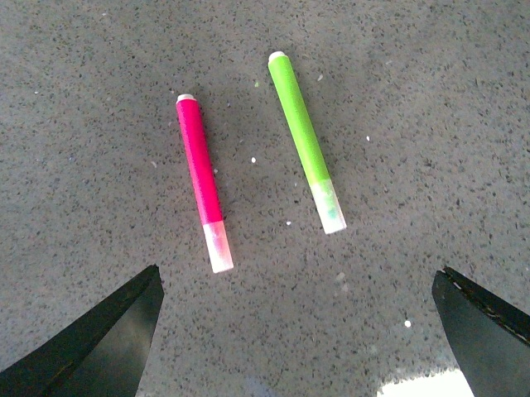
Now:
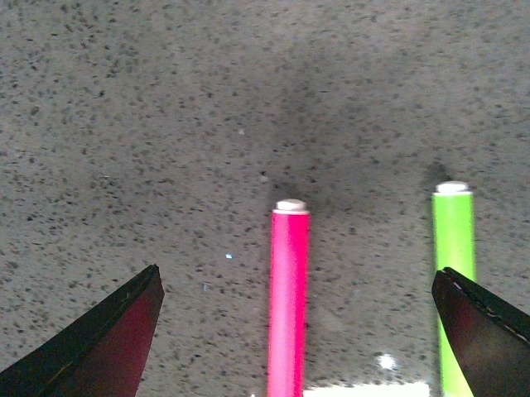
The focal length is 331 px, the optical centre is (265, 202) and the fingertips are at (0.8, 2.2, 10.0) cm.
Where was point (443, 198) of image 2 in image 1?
[271, 63]
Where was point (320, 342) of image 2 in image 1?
[227, 178]
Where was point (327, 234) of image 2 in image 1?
[215, 112]
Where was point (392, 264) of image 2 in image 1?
[258, 118]
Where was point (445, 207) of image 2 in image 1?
[274, 69]
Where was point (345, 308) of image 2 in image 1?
[237, 153]
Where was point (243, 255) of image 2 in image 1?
[170, 138]
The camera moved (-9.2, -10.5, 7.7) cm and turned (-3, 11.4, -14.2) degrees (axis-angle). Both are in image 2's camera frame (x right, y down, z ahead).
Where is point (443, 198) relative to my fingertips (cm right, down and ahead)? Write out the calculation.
Same point in image 1: (271, 63)
Lens distortion: small
With the camera's turn undone = (271, 63) rotated by (3, -11.4, 14.2) degrees = (242, 39)
Parallax in x = 242 - 443 = -201 px
Pixels from centre = 242 - 265 = -23 px
Depth = (focal length * move right - pixels from centre * move ahead) / parallax = (331 * (-9.2) - (-23) * 7.7) / (-201) = (-3045.2 - (-177.1)) / (-201) = -2868.1 / (-201) = 14.3 cm
Right of the camera = (x - centre x) * depth / focal length = (443 - 265) * 14.3 / 331 = 7.7 cm
Down from the camera = (y - centre y) * depth / focal length = (198 - 202) * 14.3 / 331 = -0.2 cm
Offset = (right, down, depth) - fingertips = (7.7, -0.2, 14.3) - (0.8, 2.2, 10.0) = (6.9, -2.4, 4.3) cm
Between the fingers? no
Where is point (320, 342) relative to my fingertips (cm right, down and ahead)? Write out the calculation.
Same point in image 1: (227, 178)
Lens distortion: small
With the camera's turn undone = (227, 178) rotated by (3, -11.4, 14.2) degrees = (168, 142)
Parallax in y = 142 - 342 = -200 px
Pixels from centre = 142 - 202 = -60 px
Depth = (focal length * move down - pixels from centre * move ahead) / parallax = (331 * (-10.5) - (-60) * 7.7) / (-200) = (-3475.5 - (-462)) / (-200) = -3013.5 / (-200) = 15.1 cm
Right of the camera = (x - centre x) * depth / focal length = (320 - 265) * 15.1 / 331 = 2.5 cm
Down from the camera = (y - centre y) * depth / focal length = (342 - 202) * 15.1 / 331 = 6.4 cm
Offset = (right, down, depth) - fingertips = (2.5, 6.4, 15.1) - (0.8, 2.2, 10.0) = (1.7, 4.2, 5.1) cm
Between the fingers? no
